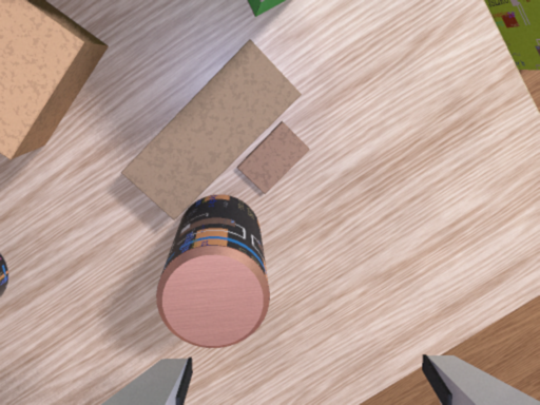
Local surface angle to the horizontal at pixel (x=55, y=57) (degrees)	0 deg
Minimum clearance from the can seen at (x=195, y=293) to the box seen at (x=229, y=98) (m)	0.005m
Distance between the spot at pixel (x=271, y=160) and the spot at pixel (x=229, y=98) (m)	0.066m
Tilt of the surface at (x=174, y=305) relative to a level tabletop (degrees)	0 deg
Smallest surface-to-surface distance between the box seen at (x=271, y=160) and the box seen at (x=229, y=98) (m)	0.008m
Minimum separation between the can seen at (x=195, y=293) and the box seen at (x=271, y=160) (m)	0.016m
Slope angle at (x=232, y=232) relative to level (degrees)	90 deg
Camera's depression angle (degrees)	74 deg
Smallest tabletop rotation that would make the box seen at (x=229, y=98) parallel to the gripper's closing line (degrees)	44 deg
